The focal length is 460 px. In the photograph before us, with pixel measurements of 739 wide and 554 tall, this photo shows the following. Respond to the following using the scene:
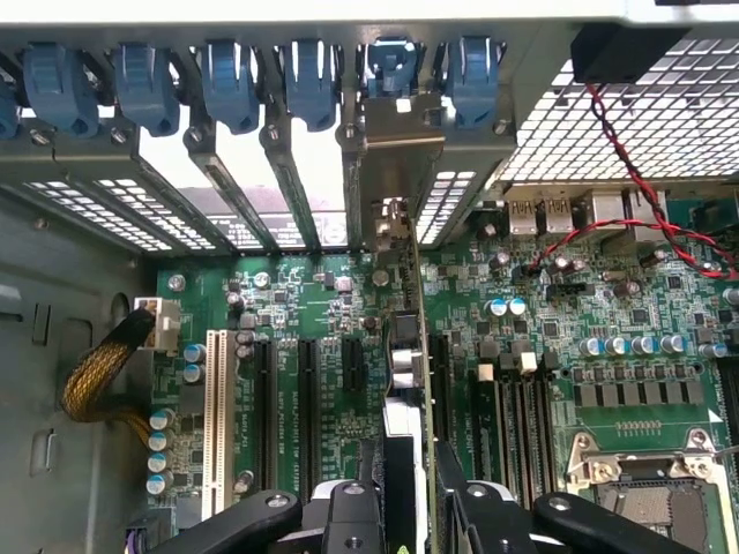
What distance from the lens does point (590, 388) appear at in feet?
0.708

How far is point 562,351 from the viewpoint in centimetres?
22.2

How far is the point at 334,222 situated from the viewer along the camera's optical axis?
18.8 cm

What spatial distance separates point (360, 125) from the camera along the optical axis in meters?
0.122

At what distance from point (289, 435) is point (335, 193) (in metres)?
0.119

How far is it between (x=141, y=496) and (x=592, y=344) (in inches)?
8.72

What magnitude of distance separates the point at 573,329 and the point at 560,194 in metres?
0.067

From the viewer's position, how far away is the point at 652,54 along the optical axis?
0.316ft

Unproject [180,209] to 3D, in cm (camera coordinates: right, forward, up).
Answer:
(-6.7, 16.2, 2.6)

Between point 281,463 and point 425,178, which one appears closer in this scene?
point 425,178

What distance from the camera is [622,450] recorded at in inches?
8.41

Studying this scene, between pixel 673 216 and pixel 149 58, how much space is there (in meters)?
0.242

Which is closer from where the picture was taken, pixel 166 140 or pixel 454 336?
pixel 166 140

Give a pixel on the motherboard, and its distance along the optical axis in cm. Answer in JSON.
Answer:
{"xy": [322, 301], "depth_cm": 22.4}

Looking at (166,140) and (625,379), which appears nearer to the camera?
(166,140)

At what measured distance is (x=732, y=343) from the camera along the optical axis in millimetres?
223

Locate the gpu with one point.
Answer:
(411, 380)

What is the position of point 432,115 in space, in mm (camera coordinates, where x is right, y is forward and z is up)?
(17, 122, 45)

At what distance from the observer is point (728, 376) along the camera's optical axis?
220mm
